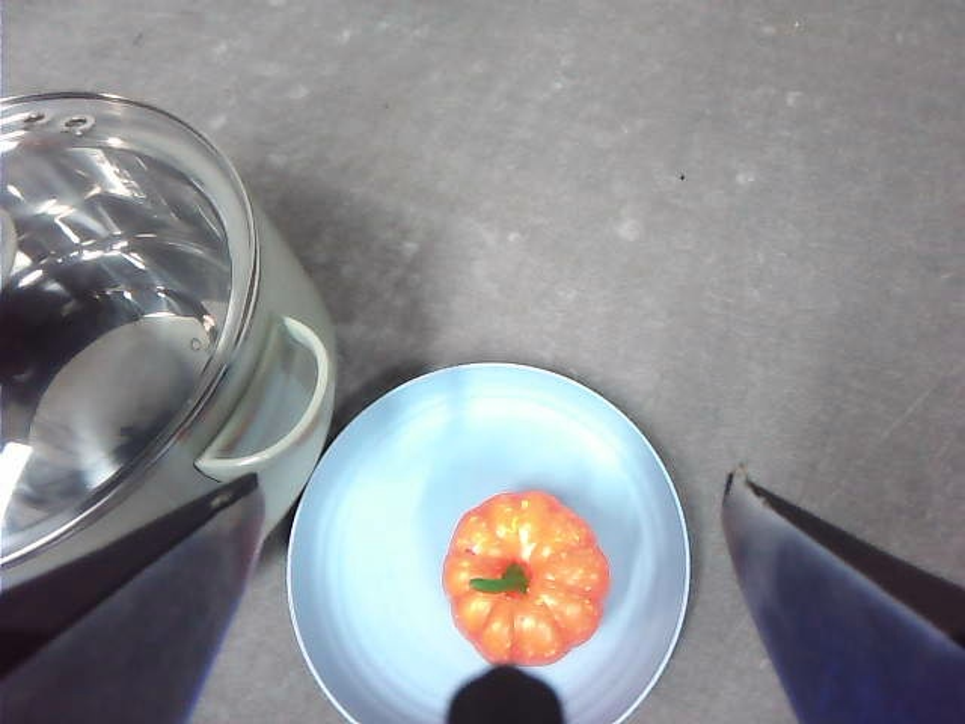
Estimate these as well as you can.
The side of the gripper that the lid is on is the left.
Relative to the gripper, the plate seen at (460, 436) is on the left.
In the gripper's forward direction, the gap from the tips to the lid measures 262 millimetres.
The image puts the plate at a depth of 387 millimetres.
